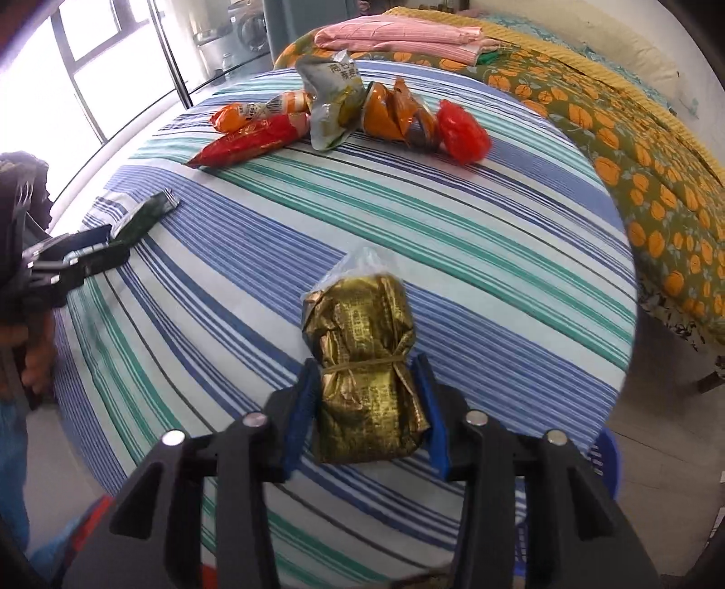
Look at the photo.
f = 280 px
Q: distance camera the gold packet at <362, 362>
Answer in a sentence.
A: The estimated depth of the gold packet at <362, 362> from the camera is 4.1 inches.
Q: What is the Euclidean distance between the pale torn bag at <334, 103> and the spot at pixel <150, 144>? Answer in a sentence.
A: The 3D distance between the pale torn bag at <334, 103> and the spot at pixel <150, 144> comes to 13.9 inches.
Q: Could you estimate how far the red pouch at <248, 143> is from the camera? Answer in a sentence.
A: The camera sees the red pouch at <248, 143> at a depth of 8.1 inches.
Q: How far does the pale torn bag at <334, 103> lie from the point of view of this shot? Answer in a sentence.
A: The image puts the pale torn bag at <334, 103> at a depth of 7.4 inches.
Q: In this image, which is closer: the spot at pixel <311, 200> or the spot at pixel <150, 144>? Answer in a sentence.
A: Between the spot at pixel <150, 144> and the spot at pixel <311, 200>, the nearer to the camera turns out to be the spot at pixel <311, 200>.
Q: Depth to the spot at pixel <476, 146>, please. Answer in a sentence.
A: In camera coordinates, the spot at pixel <476, 146> has a depth of 6.7 inches.
Q: what depth is the spot at pixel <363, 517> at
Answer in a sentence.
A: The spot at pixel <363, 517> has a depth from the camera of 3.8 inches.
Q: I want to know how far the spot at pixel <372, 239> is from the camera. Answer in a sentence.
A: The depth of the spot at pixel <372, 239> is 6.6 inches.
